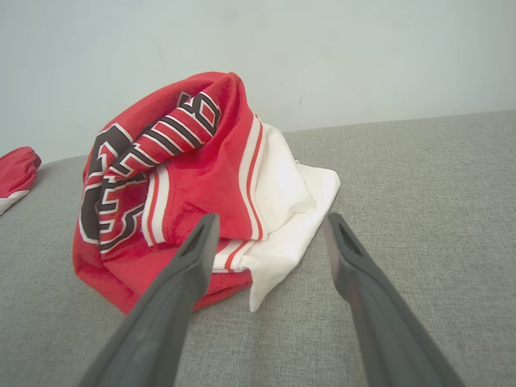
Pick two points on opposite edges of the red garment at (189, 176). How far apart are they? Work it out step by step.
Physical span ≈ 14.8 cm
Edges: (75, 237), (261, 138)
Span in the image = √((261 − 75)² + (237 − 138)²) = 211 px
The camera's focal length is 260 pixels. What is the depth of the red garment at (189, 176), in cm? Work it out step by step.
Depth = focal length × physical span ÷ span in the image = 260 × 14.8 ÷ 211 = 18.2 cm
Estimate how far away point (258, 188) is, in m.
0.21
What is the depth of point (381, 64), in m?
0.44
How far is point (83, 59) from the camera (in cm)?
52.9
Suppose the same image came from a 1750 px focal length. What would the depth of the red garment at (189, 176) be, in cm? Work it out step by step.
Depth = focal length × physical span ÷ span in the image = 1750 × 14.8 ÷ 211 = 122.7 cm
